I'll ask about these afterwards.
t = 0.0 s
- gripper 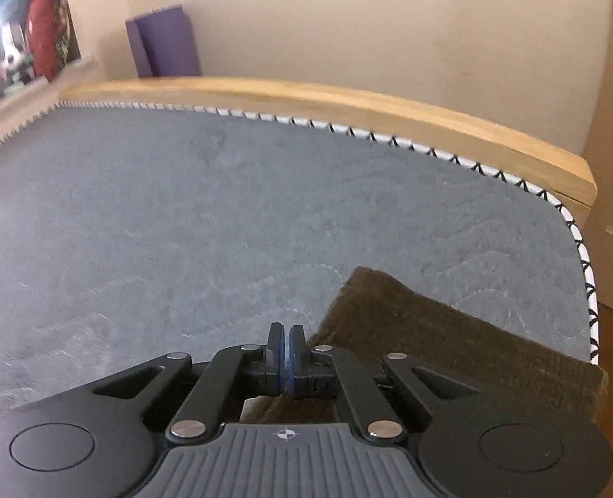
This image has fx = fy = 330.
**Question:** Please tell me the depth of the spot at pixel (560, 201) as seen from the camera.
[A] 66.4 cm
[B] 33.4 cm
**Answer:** [B] 33.4 cm

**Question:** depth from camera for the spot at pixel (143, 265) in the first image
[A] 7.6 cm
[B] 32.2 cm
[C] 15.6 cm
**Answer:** [B] 32.2 cm

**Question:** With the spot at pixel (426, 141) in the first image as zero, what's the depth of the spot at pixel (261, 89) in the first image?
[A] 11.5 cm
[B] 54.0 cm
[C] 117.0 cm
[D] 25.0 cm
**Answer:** [A] 11.5 cm

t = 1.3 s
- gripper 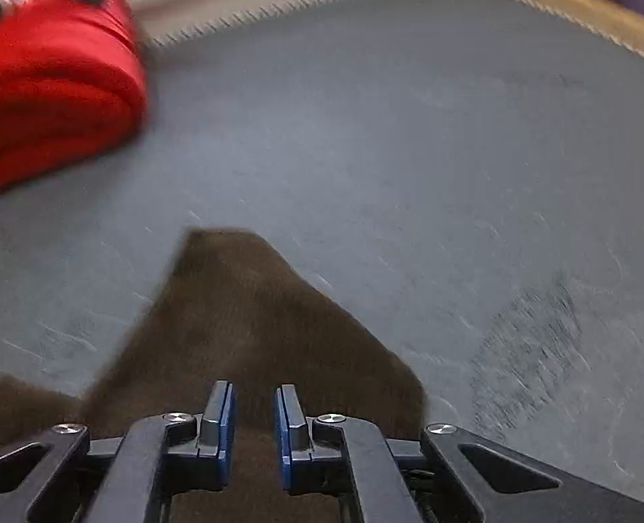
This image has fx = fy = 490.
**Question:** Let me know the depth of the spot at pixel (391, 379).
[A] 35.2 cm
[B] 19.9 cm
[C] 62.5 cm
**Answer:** [A] 35.2 cm

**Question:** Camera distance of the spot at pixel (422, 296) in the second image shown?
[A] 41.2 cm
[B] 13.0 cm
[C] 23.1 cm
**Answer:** [A] 41.2 cm

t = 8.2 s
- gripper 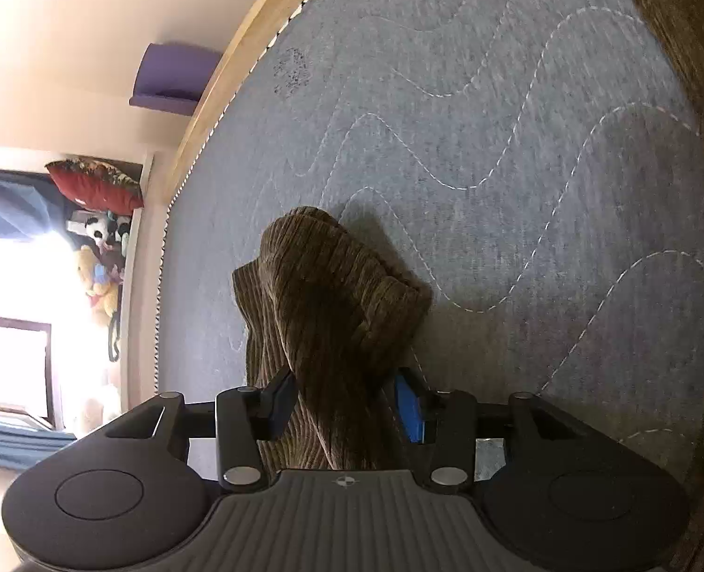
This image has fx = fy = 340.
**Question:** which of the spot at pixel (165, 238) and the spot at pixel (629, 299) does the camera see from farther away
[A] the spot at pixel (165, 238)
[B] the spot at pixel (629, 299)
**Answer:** [A] the spot at pixel (165, 238)

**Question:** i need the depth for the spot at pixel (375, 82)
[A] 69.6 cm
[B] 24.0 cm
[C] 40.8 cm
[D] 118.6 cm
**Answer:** [B] 24.0 cm

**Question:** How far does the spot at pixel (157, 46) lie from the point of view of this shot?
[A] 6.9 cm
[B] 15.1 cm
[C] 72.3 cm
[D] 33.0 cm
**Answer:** [C] 72.3 cm

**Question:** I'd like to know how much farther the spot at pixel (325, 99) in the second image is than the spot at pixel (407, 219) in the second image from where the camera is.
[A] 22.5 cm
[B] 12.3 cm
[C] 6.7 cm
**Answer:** [A] 22.5 cm

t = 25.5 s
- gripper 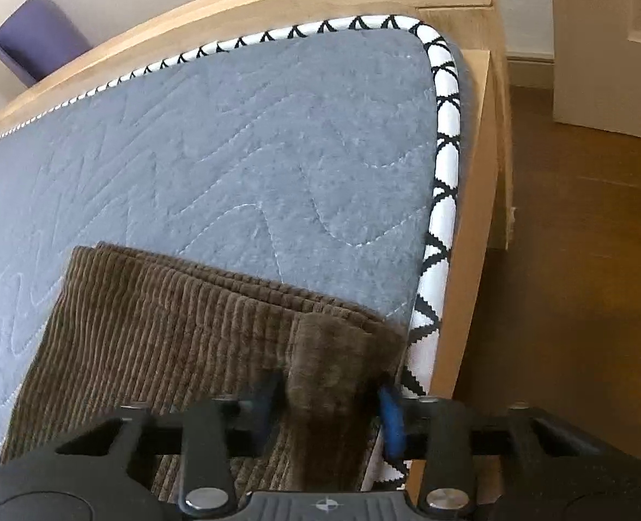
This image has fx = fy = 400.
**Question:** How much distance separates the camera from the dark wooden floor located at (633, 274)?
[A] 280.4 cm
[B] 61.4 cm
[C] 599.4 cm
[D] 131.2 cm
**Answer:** [B] 61.4 cm

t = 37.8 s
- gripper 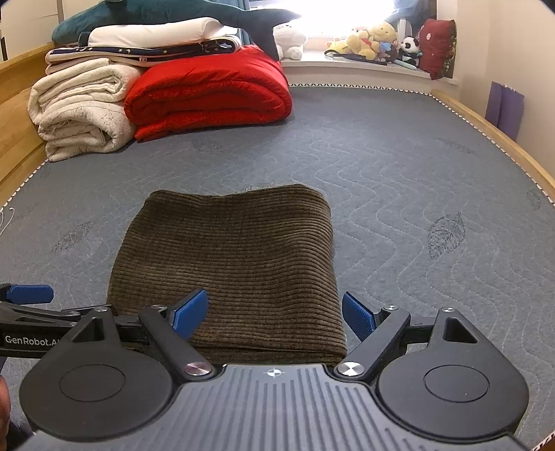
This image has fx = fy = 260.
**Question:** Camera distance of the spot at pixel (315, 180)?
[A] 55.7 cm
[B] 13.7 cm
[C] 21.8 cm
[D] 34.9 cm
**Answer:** [A] 55.7 cm

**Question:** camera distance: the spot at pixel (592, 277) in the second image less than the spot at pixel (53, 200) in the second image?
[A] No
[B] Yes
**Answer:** [B] Yes

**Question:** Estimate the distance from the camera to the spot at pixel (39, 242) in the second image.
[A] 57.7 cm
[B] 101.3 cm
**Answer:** [A] 57.7 cm

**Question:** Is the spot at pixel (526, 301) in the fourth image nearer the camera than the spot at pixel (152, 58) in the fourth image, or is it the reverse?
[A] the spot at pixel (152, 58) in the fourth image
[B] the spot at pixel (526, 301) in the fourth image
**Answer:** [A] the spot at pixel (152, 58) in the fourth image

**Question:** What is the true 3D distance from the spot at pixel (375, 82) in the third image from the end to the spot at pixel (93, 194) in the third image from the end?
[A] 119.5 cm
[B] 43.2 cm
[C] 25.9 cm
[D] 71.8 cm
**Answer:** [A] 119.5 cm

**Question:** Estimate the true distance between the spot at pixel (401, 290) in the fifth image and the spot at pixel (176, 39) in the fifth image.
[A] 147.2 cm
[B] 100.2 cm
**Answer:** [B] 100.2 cm

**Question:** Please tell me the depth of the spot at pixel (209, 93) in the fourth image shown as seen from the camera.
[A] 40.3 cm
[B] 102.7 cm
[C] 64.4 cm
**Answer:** [A] 40.3 cm

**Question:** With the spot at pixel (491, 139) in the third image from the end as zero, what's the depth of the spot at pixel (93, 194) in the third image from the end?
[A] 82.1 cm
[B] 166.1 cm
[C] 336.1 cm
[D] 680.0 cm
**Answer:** [A] 82.1 cm

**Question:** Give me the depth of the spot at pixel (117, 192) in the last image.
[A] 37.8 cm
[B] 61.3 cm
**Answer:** [B] 61.3 cm

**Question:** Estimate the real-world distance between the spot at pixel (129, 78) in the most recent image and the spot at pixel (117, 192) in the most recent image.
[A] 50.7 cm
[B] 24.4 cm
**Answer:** [A] 50.7 cm

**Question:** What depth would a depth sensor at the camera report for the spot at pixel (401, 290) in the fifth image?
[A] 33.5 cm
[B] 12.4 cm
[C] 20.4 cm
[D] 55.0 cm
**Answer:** [A] 33.5 cm

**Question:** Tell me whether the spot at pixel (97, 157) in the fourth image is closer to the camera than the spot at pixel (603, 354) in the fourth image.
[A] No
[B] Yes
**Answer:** [B] Yes

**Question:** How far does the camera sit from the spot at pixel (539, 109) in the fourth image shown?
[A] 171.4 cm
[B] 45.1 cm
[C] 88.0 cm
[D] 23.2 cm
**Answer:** [C] 88.0 cm

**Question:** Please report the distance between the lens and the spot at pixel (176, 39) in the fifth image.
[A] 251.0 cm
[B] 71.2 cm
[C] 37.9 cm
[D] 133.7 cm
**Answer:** [B] 71.2 cm

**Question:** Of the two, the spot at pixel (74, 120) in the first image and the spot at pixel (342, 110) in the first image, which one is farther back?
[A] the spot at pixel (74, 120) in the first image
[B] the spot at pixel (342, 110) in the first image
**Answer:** [A] the spot at pixel (74, 120) in the first image

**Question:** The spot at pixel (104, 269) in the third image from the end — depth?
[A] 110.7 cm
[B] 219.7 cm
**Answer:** [A] 110.7 cm

